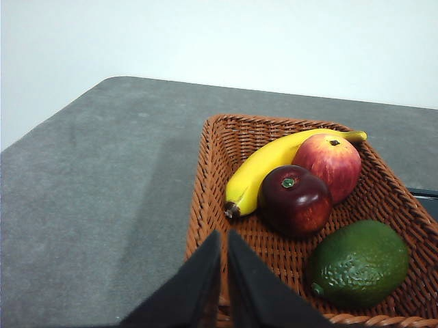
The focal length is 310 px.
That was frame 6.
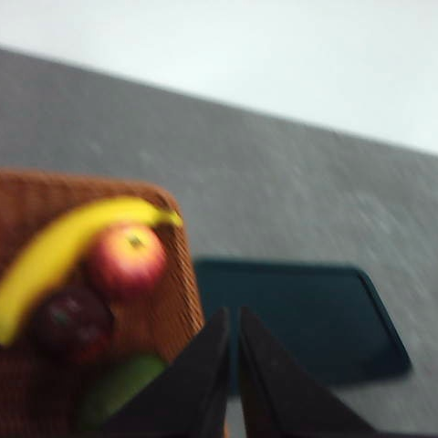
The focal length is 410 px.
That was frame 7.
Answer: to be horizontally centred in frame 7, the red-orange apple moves right.
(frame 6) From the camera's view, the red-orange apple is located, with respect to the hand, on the right.
